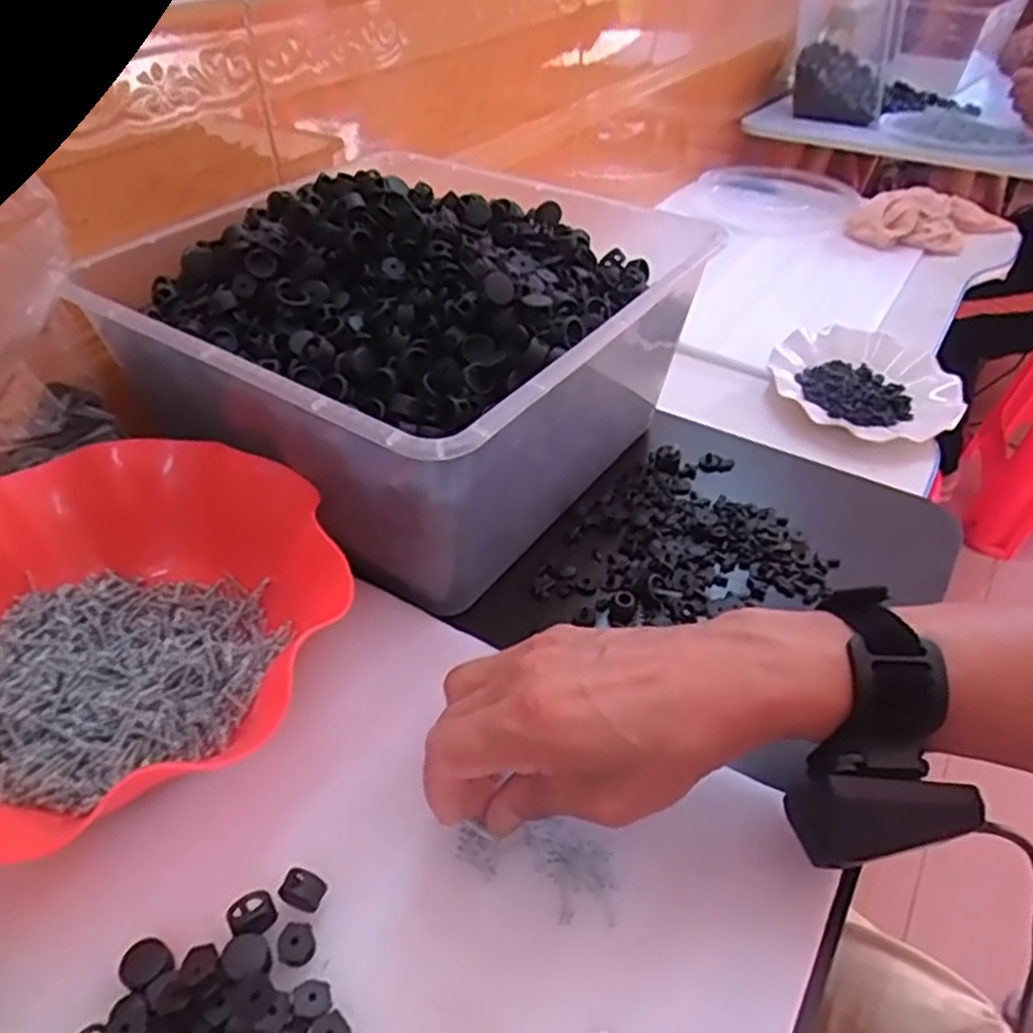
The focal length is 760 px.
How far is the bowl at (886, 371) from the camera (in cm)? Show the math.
Endpoints: (771, 351), (961, 417)
Real span: about 20.4 cm
Span in pixels = sqrt((961 - 771)^2 + (417 - 351)^2) = 201 px
Depth = focal length * real span / span in pixels = 760 * 20.4 / 201 = 77.1 cm
